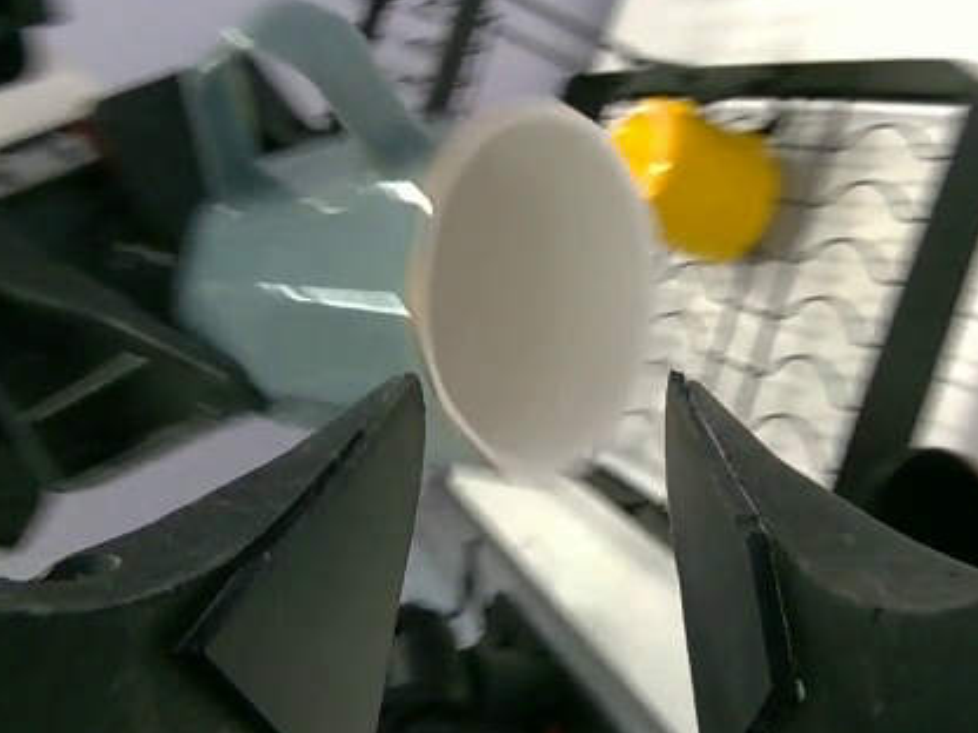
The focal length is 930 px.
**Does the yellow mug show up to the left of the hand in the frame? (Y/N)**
N

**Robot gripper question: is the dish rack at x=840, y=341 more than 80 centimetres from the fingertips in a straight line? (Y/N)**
N

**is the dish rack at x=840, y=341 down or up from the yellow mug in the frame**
down

